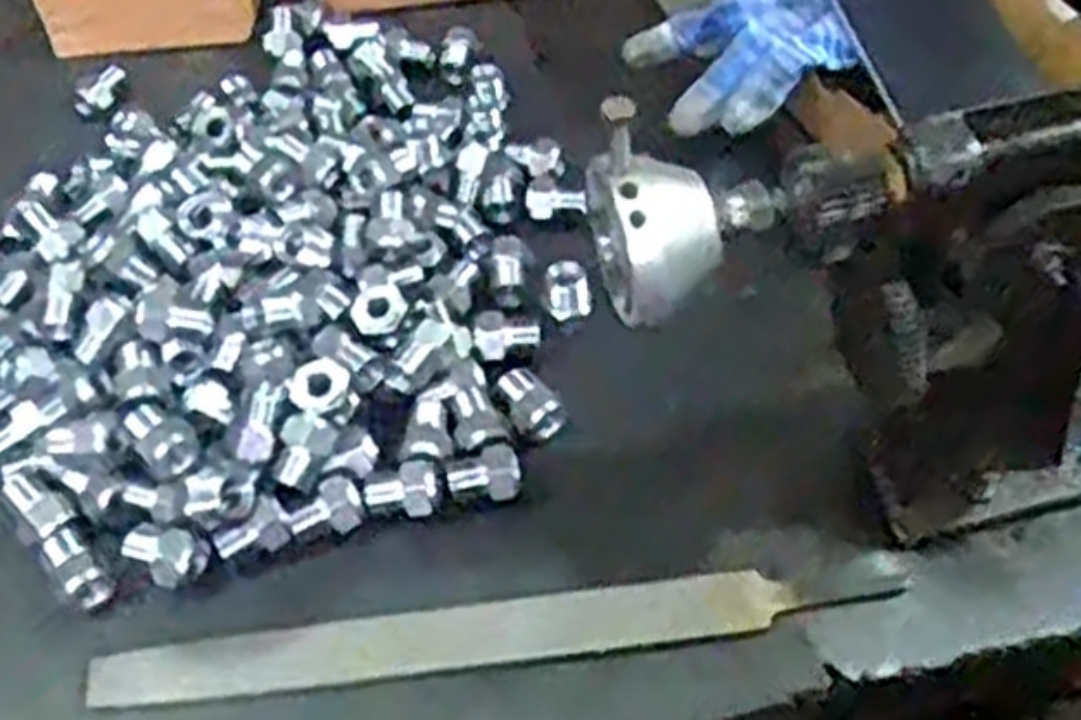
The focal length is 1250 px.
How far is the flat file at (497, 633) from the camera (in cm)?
46.4
